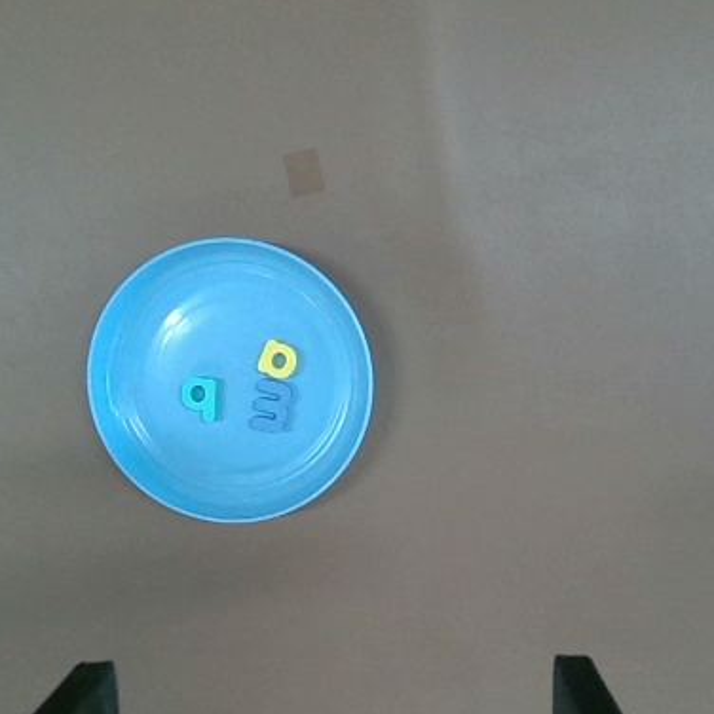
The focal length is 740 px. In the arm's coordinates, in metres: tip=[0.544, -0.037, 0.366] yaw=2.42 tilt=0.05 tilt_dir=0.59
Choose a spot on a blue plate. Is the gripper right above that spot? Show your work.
Blue plate: pixel (225, 441)
Where the gripper would land: (378, 408)
Offset right in the image ~ -0.112 m
Offset up in the image ~ -0.021 m
Image right, in the arm's axes = (cos(yaw), sin(yaw)) = (cos(2.42), sin(2.42)) = (-0.751, 0.661)
Image up, in the arm's axes = (-sin(yaw), cos(yaw)) = (-0.661, -0.751)
Move = offset right * image right + offset up * image up = -0.112 * (-0.751, 0.661) + (-0.021) * (-0.661, -0.751) = (0.098, -0.058) m
Goal = tip + move = (0.544, -0.037) + (0.098, -0.058) = (0.642, -0.095) m
Length of the move = sqrt(0.098**2 + (-0.058)**2) = 0.114 m
Lined up (within 0.02 m)? 0.114 >= 0.02, so no
